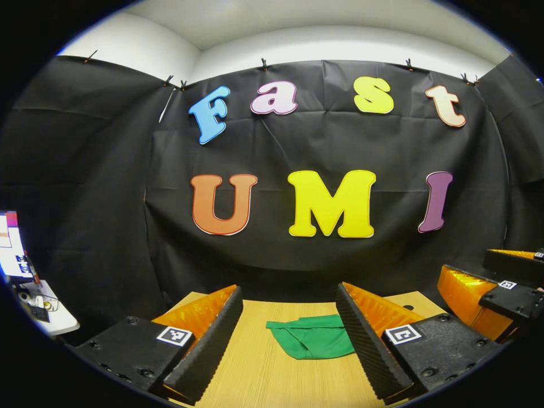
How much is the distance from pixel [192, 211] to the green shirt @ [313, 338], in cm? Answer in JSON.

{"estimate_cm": 72.2}

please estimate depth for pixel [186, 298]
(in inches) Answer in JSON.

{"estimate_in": 24.6}

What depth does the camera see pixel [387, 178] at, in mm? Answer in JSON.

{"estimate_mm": 589}

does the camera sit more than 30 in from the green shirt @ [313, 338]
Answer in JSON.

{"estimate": false}

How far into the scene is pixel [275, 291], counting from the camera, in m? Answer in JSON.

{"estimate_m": 0.709}

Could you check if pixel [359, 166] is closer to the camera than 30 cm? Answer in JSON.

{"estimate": false}

